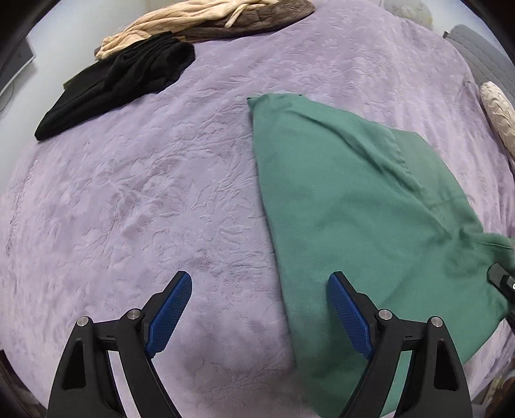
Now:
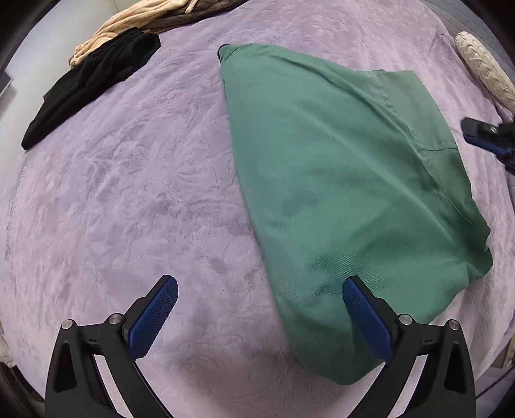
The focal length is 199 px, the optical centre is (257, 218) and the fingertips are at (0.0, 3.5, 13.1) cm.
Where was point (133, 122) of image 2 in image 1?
[167, 154]
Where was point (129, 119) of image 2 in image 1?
[162, 148]
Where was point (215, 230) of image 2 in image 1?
[255, 294]
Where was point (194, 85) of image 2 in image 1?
[235, 122]
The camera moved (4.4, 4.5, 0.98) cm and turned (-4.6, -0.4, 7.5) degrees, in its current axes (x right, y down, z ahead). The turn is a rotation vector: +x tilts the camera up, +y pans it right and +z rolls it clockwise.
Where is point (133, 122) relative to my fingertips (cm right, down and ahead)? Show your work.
Same point in image 1: (167, 154)
Lens distortion: too large to triangulate
Depth ≈ 20.7 cm
Right of the camera ≈ -16.7 cm
Down from the camera ≈ -13.0 cm
Offset = (right, down, depth) - fingertips = (-16.7, -13.0, 20.7) - (0.0, 3.5, 13.1) = (-16.7, -16.5, 7.6) cm
Between the fingers? no
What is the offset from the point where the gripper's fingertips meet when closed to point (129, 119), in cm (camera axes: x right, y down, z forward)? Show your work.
Same point in image 1: (162, 148)
Lens distortion: too large to triangulate
Depth ≈ 20.9 cm
Right of the camera ≈ -17.8 cm
Down from the camera ≈ -13.8 cm
Offset = (right, down, depth) - fingertips = (-17.8, -13.8, 20.9) - (0.0, 3.5, 13.1) = (-17.8, -17.3, 7.8) cm
Between the fingers? no
